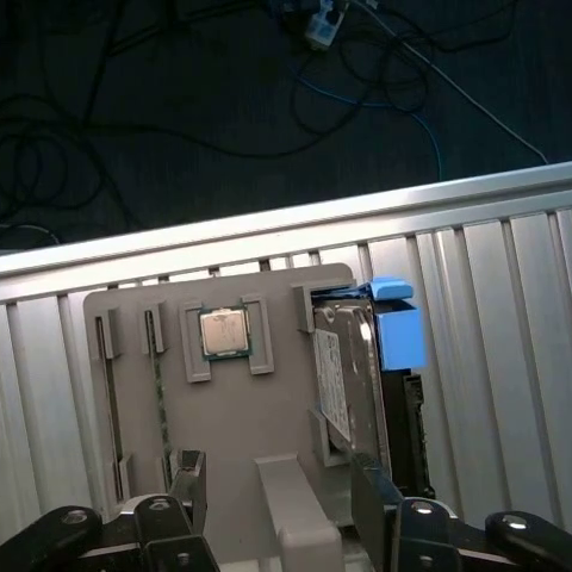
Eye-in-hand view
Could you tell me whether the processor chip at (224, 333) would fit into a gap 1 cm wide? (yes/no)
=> no
